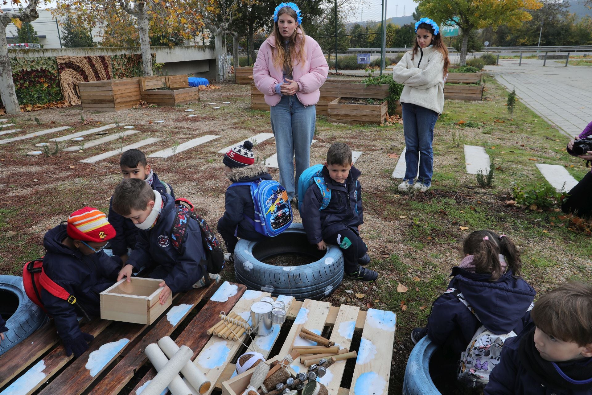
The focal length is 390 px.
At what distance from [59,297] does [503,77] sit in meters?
23.4

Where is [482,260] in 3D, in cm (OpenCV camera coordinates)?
(97, 33, 203)

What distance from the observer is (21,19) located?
10.6m

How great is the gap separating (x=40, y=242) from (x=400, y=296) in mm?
3503

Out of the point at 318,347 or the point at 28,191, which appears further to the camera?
the point at 28,191

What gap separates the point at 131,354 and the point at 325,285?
139 cm

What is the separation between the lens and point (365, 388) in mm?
1951

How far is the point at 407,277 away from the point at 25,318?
276cm

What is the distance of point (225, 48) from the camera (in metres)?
23.1

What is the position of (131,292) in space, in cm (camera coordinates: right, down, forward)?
(-108, 62, 256)

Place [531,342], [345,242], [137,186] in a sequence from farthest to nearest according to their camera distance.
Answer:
[345,242]
[137,186]
[531,342]

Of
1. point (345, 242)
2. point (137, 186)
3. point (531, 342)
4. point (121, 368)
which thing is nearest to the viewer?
point (531, 342)

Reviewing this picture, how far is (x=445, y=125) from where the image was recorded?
9117 mm

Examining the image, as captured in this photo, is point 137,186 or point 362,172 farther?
point 362,172

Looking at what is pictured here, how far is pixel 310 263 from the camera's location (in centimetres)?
346

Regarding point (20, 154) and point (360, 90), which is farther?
point (360, 90)

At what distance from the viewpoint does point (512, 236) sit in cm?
396

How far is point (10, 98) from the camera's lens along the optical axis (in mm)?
11125

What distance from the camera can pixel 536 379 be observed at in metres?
1.50

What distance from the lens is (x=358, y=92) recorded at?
993 cm

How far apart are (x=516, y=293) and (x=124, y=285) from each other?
229 cm

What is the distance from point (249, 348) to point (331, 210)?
140cm

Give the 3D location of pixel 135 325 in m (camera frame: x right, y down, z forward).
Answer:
(-0.99, 0.79, 2.41)
